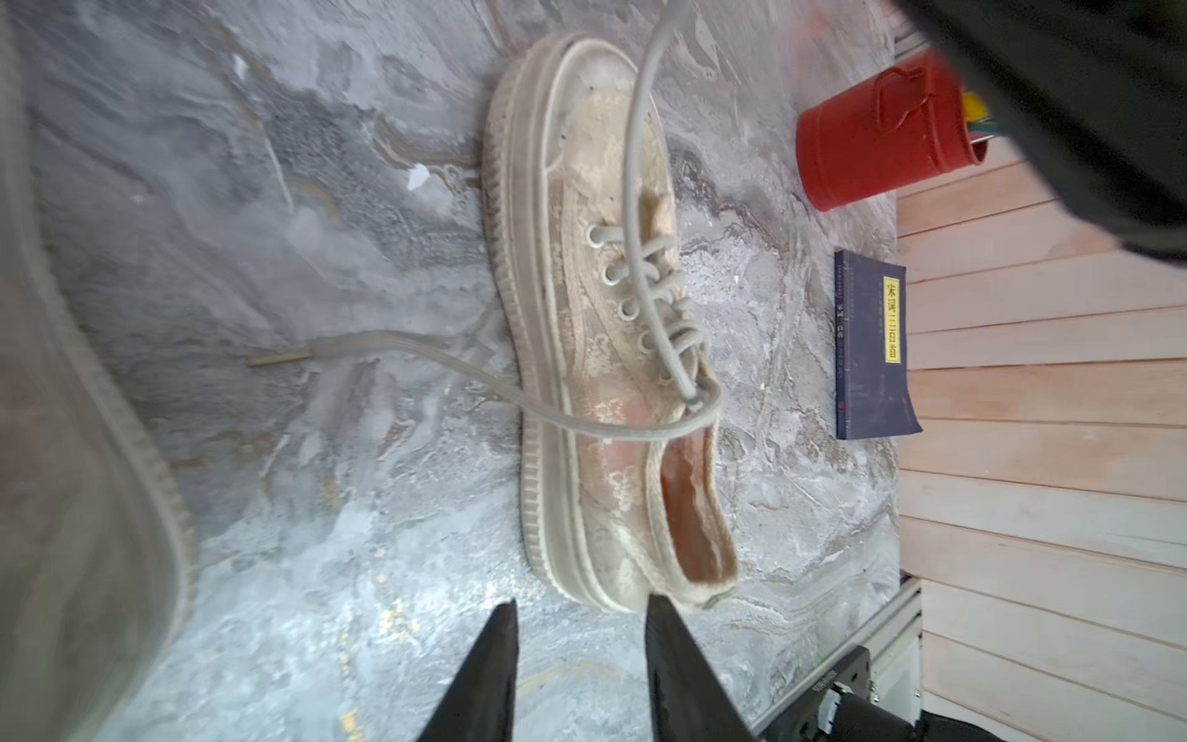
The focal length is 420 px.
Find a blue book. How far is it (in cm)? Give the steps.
Pixel: (875, 413)
Endpoints: (877, 260), (878, 436)
Size in the image = sqrt((878 - 877)**2 + (436 - 260)**2) = 176 px
Real size ~ 17.9 cm
Depth = focal length * real size / size in the image = 420 * 17.9 / 176 = 42.7 cm
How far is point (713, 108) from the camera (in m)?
0.30
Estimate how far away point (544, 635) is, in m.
0.21
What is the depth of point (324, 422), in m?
0.15
